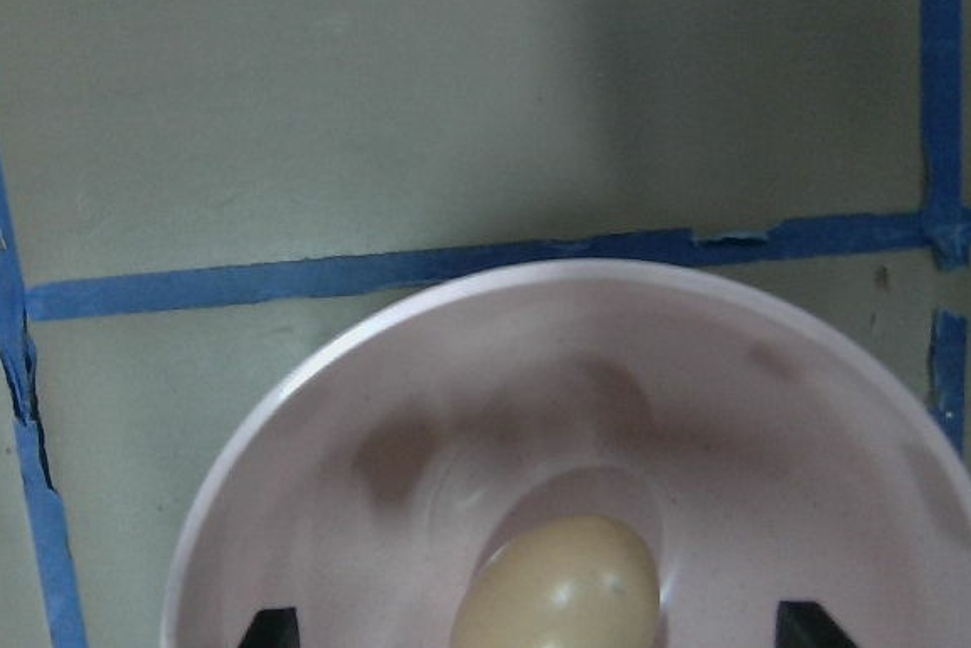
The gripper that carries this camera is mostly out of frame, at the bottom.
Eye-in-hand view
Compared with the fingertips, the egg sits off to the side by 0.2 inches to the right.
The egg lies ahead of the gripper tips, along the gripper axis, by 0.3 inches.
